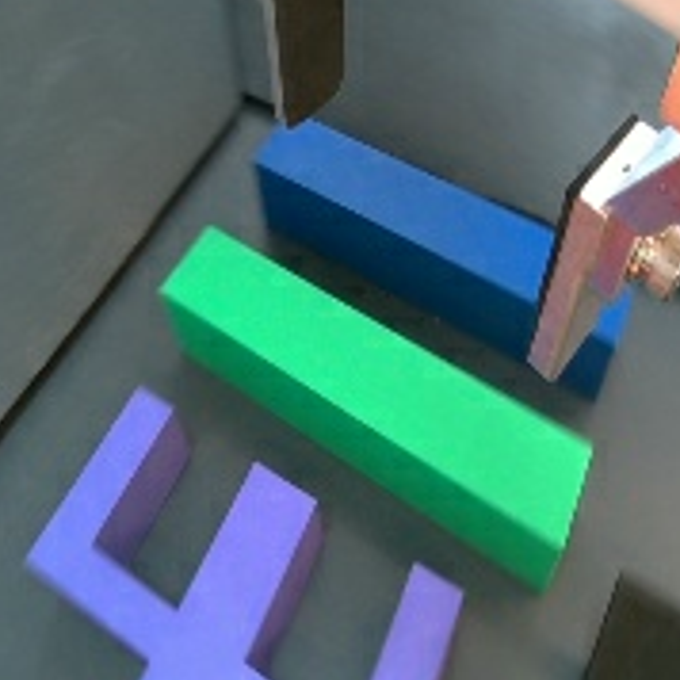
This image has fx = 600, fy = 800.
the point at (437, 632) distance to camera - 21.5 cm
distance between the point at (28, 521) and the point at (437, 632) - 18.9 cm
depth reading for the point at (380, 628) - 24.7 cm
the point at (28, 521) depth from viewpoint - 28.2 cm
range the point at (380, 628) to the point at (624, 475) - 12.3 cm
